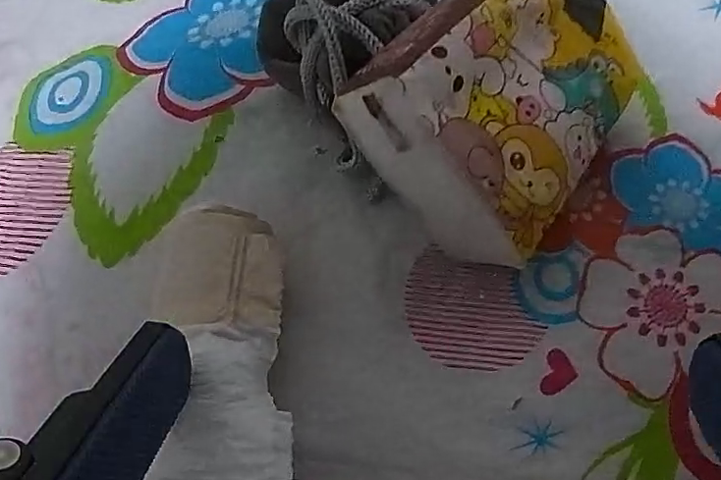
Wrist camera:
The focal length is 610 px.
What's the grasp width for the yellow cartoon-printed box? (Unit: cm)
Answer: The yellow cartoon-printed box: about 5.1 centimeters.
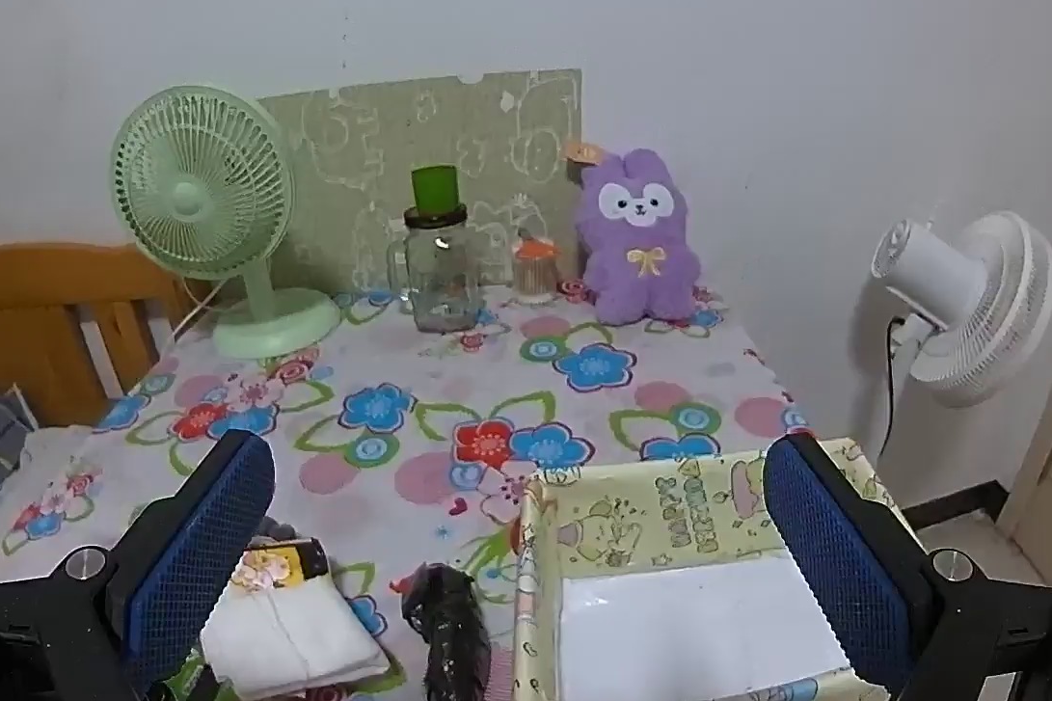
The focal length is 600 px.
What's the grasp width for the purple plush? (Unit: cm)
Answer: The purple plush: about 12.0 centimeters.
